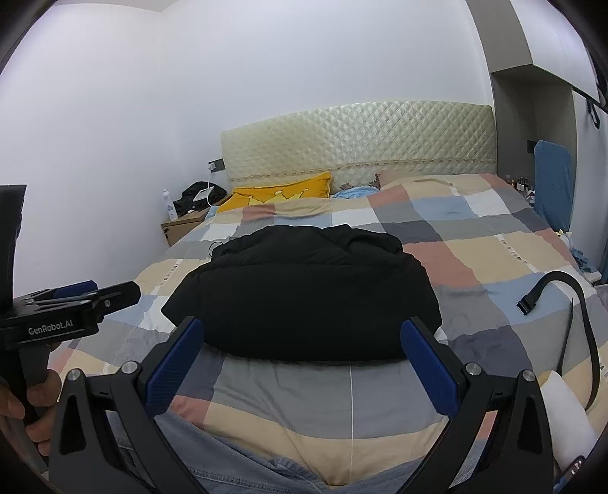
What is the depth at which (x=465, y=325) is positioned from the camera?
14.68 inches

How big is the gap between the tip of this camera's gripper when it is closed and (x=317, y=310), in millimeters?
257

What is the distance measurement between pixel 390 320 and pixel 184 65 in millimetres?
2028

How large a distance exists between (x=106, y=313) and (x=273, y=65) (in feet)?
5.139

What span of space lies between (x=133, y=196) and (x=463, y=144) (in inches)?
80.38

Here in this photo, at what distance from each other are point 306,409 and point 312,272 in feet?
0.772

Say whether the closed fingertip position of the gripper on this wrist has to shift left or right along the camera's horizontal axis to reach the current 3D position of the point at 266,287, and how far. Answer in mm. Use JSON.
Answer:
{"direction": "left", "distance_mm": 63}

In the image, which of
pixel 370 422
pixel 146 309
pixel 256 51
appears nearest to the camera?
pixel 370 422

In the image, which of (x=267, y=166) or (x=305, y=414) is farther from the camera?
(x=267, y=166)

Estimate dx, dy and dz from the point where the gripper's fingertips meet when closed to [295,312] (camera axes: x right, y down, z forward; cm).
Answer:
(-1.2, 6.8, 25.2)

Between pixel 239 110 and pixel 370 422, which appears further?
pixel 239 110

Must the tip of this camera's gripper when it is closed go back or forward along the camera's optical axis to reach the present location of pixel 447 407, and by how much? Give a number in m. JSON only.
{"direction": "back", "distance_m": 0.072}

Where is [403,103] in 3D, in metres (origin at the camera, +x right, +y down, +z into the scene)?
(0.550, -0.796, 1.003)

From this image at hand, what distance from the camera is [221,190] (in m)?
1.641

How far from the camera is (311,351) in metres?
0.364

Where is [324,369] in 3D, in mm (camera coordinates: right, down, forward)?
(39, 212, 376)

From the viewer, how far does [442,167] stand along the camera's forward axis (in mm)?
1089

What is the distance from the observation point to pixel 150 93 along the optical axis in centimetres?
117.4

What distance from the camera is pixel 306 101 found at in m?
1.204

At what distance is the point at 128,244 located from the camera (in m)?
1.191

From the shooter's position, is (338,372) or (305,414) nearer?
(305,414)

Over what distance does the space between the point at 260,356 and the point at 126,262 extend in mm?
1294

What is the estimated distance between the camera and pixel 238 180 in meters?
1.469

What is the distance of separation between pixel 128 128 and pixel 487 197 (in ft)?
6.859

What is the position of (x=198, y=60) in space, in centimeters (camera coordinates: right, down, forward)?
(-76.7, -139.1, 116.8)

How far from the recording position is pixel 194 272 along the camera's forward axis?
50.1cm

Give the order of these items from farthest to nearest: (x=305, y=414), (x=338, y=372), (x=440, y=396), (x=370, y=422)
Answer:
(x=338, y=372) → (x=305, y=414) → (x=370, y=422) → (x=440, y=396)
